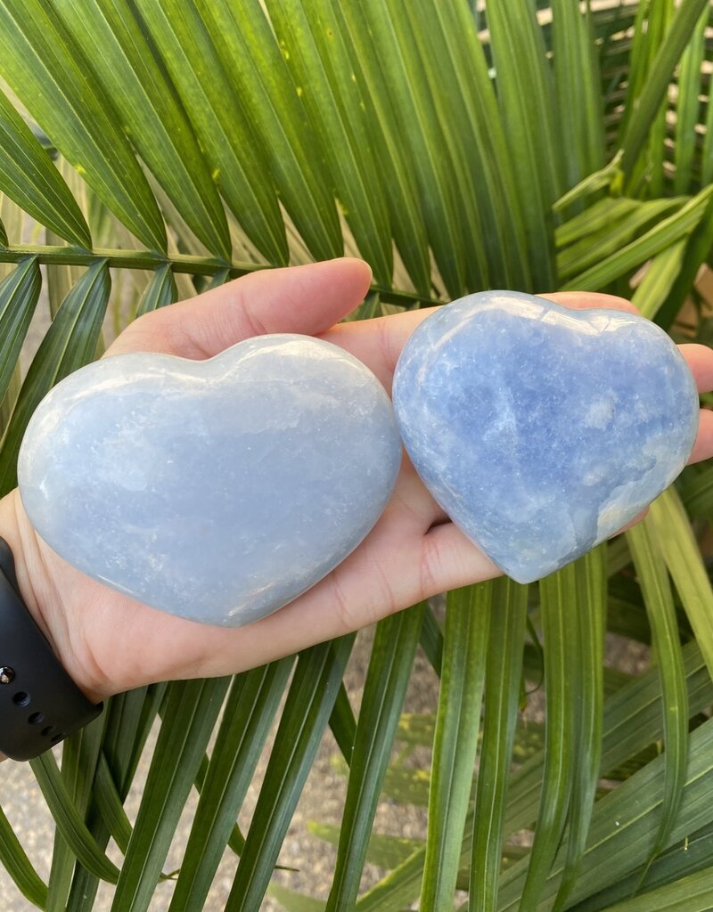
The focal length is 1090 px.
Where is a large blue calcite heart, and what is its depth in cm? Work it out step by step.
Pixel: (213, 474)
Edge pixels: (21, 493), (399, 452)
Apparent span = √((399 − 21)² + (493 − 452)²) = 380 px
Physical span ≈ 9.2 cm
Distance = focal length × physical span / apparent span = 1090 × 9.2 / 380 = 26.4 cm
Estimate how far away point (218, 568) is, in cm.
26.5
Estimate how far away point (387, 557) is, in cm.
29.1
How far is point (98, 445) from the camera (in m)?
0.26
